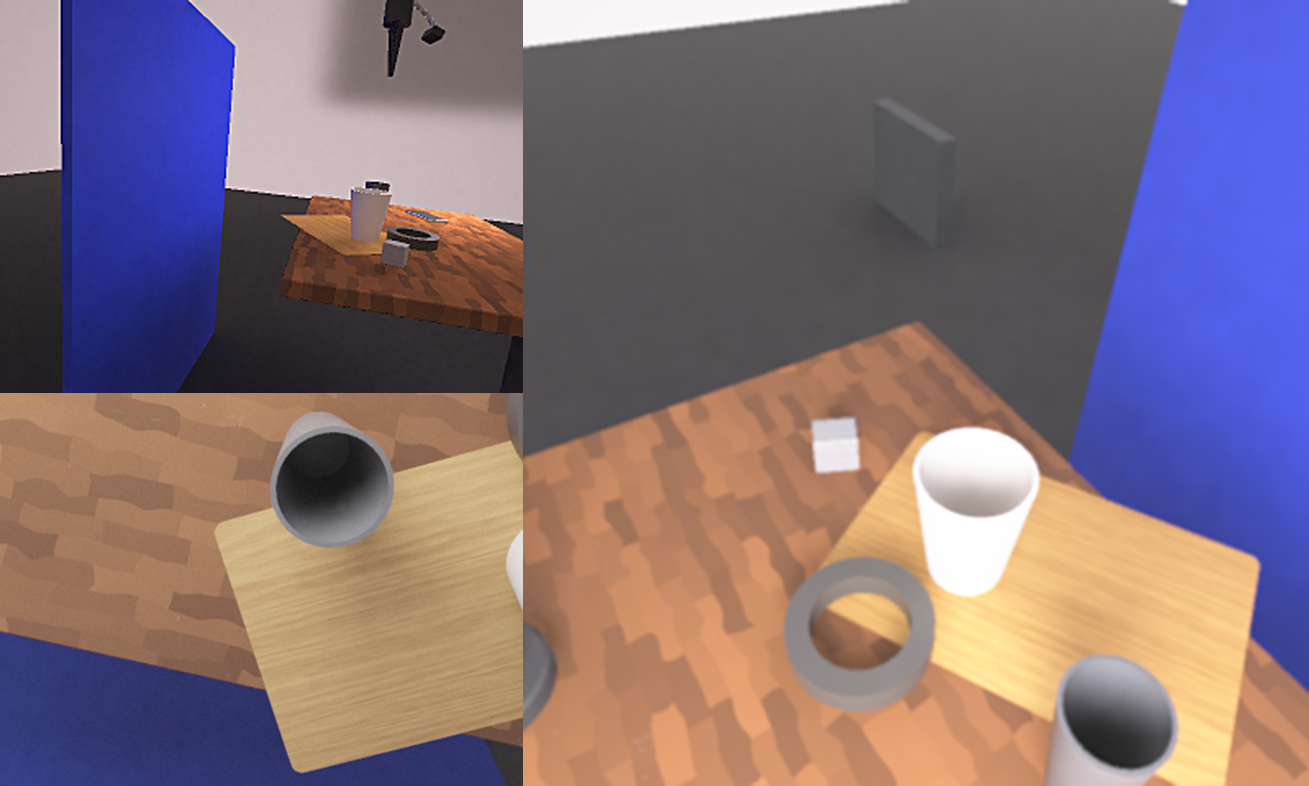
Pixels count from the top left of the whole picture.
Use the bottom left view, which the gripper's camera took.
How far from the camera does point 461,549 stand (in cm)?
53.1

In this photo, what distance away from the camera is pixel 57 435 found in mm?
504

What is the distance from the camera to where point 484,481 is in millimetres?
512

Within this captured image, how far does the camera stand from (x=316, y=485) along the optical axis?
495 millimetres

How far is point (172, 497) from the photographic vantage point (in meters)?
0.519

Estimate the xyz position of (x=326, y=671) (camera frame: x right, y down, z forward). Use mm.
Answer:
(49, 61, 567)

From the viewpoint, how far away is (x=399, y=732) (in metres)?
0.586

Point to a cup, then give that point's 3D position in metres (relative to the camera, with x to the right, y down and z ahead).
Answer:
(331, 482), at (0.045, -0.070, 0.496)

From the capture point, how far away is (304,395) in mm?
493

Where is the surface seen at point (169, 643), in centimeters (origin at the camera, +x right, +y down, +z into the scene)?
(-6.8, 3.9, 55.9)

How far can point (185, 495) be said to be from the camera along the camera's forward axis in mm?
518
